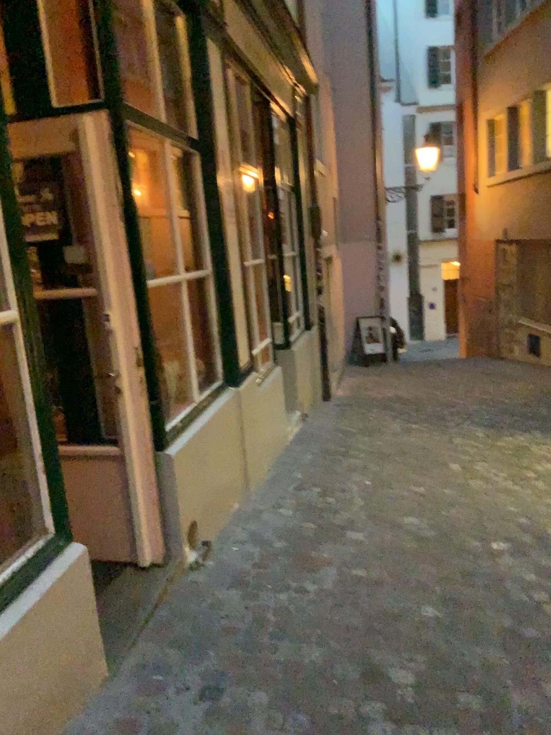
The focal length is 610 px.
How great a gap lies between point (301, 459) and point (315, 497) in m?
0.83

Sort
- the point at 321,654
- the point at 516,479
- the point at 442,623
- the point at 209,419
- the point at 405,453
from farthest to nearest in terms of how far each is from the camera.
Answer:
1. the point at 405,453
2. the point at 516,479
3. the point at 209,419
4. the point at 442,623
5. the point at 321,654

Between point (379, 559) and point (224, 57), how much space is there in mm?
3233

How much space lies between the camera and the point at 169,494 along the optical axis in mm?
2916

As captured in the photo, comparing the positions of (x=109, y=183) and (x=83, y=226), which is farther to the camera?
(x=83, y=226)

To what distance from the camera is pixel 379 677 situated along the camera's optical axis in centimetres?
213

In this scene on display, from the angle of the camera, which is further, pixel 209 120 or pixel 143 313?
pixel 209 120

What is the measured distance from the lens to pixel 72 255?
2.80 metres

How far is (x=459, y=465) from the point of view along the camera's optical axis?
184 inches

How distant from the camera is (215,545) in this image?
330 centimetres

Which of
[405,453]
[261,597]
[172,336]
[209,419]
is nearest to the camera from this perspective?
[261,597]

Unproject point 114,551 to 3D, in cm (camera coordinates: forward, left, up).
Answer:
(295, 78, -94)

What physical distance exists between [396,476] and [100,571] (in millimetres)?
2343

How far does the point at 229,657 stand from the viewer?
7.43ft

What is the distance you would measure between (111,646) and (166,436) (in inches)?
40.4

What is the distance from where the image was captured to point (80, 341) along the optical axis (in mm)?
2902

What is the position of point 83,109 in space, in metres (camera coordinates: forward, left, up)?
(2.50, 0.79, 1.03)

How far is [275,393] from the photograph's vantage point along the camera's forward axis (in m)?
4.89

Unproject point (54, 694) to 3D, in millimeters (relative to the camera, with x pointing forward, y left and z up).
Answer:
(1850, 672, -1025)

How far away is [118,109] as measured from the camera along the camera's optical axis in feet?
8.40

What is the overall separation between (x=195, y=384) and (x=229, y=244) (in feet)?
3.07

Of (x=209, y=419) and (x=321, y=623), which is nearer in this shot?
(x=321, y=623)

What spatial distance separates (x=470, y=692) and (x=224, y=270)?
9.00 ft
